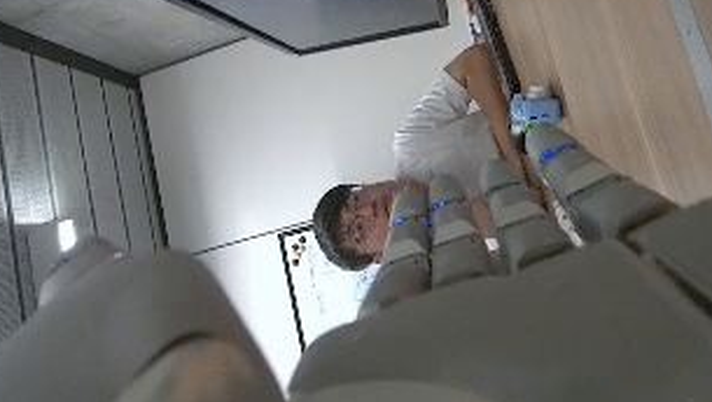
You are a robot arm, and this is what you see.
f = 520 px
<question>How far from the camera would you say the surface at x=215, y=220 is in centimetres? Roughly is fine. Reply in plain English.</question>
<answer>244 cm, roughly.</answer>
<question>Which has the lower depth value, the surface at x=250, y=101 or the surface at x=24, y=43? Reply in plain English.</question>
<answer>Should be the surface at x=24, y=43.</answer>
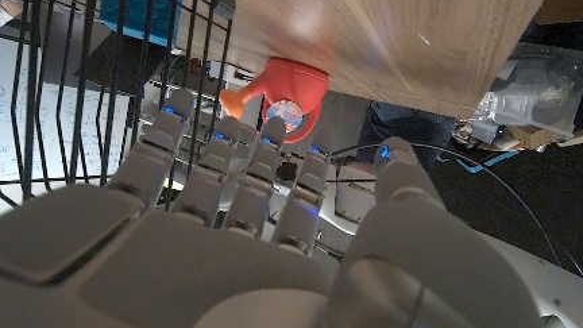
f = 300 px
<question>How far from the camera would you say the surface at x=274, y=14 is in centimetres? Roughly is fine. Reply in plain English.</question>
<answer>30 cm, roughly.</answer>
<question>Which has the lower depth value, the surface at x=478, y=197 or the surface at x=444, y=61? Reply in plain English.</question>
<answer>Should be the surface at x=444, y=61.</answer>
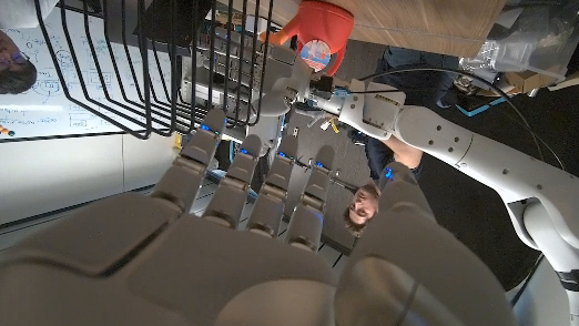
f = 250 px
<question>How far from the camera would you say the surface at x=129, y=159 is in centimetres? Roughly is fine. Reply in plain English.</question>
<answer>231 cm, roughly.</answer>
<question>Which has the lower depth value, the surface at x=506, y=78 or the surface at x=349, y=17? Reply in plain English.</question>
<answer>Should be the surface at x=349, y=17.</answer>
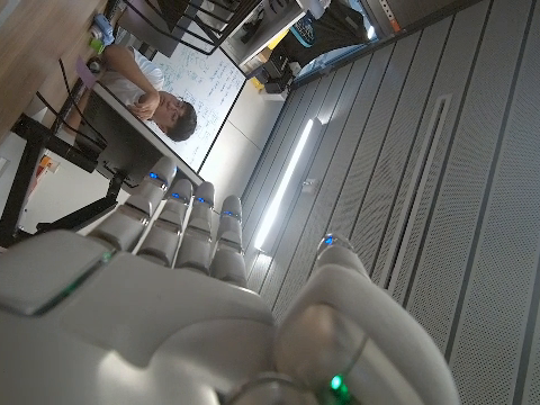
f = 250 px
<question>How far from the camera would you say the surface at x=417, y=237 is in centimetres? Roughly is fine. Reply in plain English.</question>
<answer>140 cm, roughly.</answer>
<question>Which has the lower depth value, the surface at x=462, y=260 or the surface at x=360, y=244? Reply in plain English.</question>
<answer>Should be the surface at x=462, y=260.</answer>
